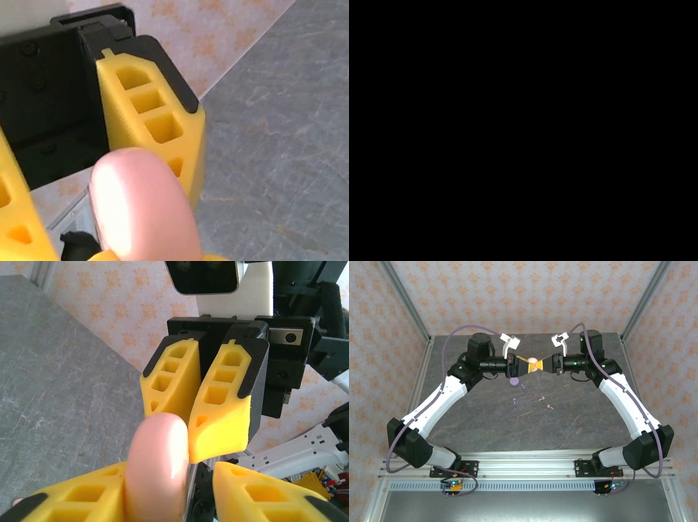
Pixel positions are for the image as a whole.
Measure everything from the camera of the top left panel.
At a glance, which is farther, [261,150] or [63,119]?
[261,150]

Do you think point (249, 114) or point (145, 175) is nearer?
point (145, 175)

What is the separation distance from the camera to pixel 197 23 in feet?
2.51

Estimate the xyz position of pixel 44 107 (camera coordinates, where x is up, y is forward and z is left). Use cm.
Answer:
(0.9, 15.1, 5.1)

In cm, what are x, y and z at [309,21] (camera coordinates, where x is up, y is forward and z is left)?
(18.5, 65.5, -23.0)

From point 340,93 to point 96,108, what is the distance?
1.505 ft

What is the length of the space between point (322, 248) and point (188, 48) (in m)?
0.48

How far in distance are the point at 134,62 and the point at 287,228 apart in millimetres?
396

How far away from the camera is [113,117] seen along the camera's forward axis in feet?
0.43

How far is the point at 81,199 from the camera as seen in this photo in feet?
2.80

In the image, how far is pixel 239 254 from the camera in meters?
0.50

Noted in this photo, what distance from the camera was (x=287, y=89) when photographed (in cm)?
60.4

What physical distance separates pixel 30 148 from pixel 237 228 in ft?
1.37

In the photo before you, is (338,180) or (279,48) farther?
(279,48)

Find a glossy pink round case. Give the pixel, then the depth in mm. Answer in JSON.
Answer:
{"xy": [144, 222], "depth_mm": 84}

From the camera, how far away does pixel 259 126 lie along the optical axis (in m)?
0.60

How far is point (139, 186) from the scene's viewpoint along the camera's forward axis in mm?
88

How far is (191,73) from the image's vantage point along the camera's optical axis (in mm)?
812
